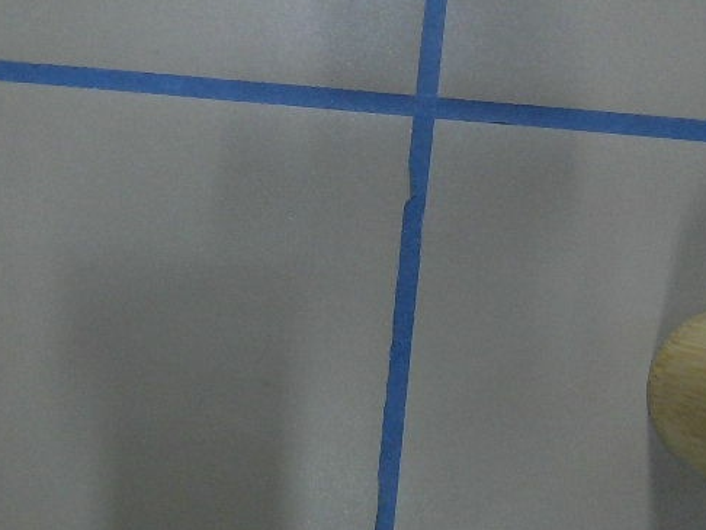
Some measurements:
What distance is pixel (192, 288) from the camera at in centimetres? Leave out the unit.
32.2
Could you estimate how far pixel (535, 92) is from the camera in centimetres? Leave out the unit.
31.9
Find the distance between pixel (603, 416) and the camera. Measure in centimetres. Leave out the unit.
32.3
